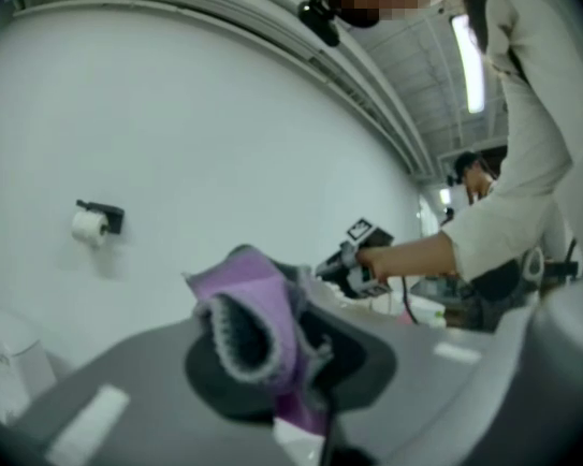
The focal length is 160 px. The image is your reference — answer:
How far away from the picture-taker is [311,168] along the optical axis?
1052 millimetres

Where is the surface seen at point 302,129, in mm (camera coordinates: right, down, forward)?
(82, -735, 1015)

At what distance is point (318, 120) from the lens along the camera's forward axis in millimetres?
1125

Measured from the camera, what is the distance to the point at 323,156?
44.69 inches

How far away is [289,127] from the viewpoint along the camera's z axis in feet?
3.094

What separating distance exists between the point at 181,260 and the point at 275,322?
0.680 meters

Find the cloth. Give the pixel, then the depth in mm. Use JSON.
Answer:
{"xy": [257, 320], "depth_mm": 78}

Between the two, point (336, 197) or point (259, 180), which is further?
point (336, 197)

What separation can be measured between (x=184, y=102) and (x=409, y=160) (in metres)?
3.103

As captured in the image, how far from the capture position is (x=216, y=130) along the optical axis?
2.176 ft

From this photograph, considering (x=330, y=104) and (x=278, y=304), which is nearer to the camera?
(x=278, y=304)

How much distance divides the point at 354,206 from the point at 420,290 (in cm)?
260.7

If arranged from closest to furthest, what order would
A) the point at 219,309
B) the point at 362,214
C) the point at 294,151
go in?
the point at 219,309
the point at 294,151
the point at 362,214

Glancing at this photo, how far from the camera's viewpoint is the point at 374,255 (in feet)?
0.963

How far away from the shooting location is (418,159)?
211.7 centimetres

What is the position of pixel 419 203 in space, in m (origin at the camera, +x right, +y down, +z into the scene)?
(2.906, -0.624, 3.108)

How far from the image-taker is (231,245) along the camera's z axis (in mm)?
721

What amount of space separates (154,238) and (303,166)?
3.003 ft
